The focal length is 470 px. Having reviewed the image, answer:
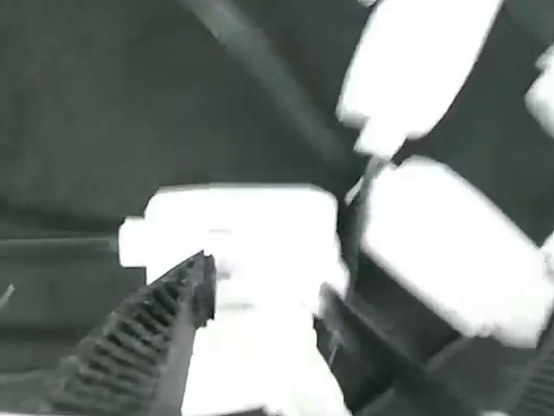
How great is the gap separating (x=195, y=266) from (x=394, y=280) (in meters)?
0.065

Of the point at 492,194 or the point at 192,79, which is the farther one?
the point at 492,194

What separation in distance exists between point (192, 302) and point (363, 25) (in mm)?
88

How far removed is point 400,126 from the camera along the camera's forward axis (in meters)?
0.129

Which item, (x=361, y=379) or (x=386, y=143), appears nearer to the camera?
(x=386, y=143)

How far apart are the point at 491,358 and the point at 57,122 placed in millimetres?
151

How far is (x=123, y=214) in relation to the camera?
0.429 ft

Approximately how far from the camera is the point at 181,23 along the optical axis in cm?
12.5

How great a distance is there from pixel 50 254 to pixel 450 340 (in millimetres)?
125

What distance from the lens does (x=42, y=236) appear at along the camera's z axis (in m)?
0.128

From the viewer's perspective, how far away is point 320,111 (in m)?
0.136

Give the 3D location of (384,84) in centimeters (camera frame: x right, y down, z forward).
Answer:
(2.9, -3.3, 12.9)

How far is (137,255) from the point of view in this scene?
12.5 centimetres

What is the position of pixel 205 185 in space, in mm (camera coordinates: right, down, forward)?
(-20, -6, 133)

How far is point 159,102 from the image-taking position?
128 mm

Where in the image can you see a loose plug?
[234,238]

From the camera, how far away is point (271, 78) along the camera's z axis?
0.132m

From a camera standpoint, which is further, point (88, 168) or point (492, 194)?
point (492, 194)
